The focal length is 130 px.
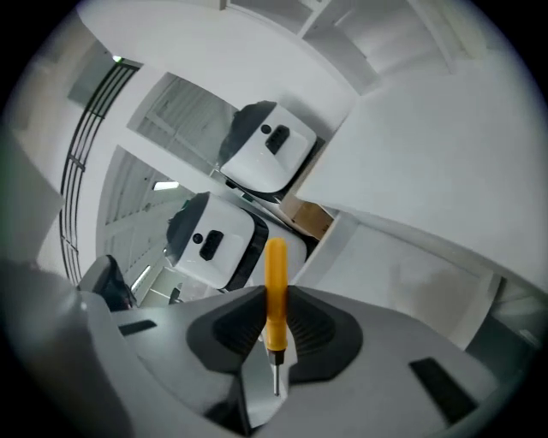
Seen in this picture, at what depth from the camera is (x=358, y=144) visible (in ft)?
0.654

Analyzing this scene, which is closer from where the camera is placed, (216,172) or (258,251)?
(258,251)

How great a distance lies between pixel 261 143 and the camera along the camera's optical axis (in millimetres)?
567

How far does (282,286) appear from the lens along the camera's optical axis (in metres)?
0.101

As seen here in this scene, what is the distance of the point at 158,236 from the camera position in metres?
3.610

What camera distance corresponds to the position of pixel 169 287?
4342 millimetres

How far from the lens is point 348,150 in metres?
0.215

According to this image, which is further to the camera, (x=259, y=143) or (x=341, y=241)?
(x=259, y=143)

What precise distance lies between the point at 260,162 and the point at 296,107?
1.778 ft

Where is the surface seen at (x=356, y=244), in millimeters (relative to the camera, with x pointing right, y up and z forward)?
(218, -62, 314)

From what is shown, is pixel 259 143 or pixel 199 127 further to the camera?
pixel 199 127

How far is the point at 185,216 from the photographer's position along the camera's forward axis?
57.9 cm

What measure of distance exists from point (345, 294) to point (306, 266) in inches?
4.81

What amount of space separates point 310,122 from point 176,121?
270.4 cm

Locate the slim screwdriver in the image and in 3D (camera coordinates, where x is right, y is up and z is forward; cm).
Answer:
(276, 275), at (0.1, -4.4, 10.2)

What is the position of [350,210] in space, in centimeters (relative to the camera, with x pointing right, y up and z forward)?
(10.3, 1.6, 16.3)

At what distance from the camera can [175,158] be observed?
103.1 cm

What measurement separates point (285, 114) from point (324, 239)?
2.245 ft
